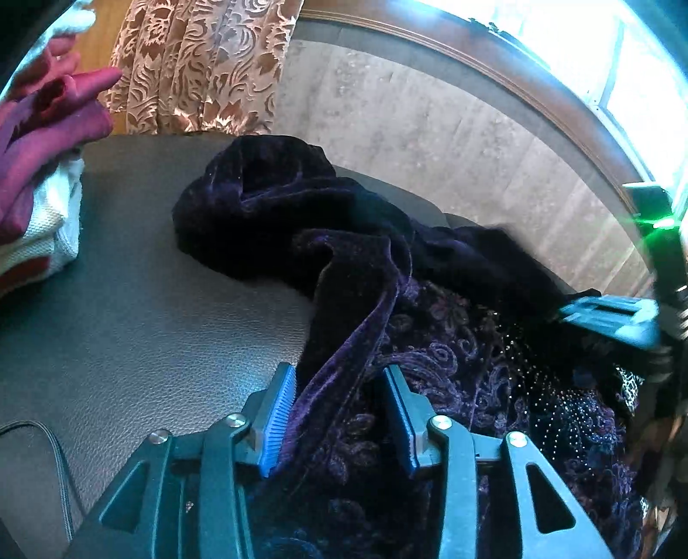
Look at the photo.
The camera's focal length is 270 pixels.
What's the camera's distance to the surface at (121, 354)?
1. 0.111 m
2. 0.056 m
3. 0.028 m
1.
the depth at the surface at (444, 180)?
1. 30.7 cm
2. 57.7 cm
2.
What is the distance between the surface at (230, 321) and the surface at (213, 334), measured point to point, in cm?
1.4 cm
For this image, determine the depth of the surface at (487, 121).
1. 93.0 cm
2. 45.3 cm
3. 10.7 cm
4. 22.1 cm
2.
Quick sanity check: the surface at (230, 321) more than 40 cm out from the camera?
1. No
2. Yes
1.
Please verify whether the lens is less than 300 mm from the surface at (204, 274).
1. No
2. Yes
2.
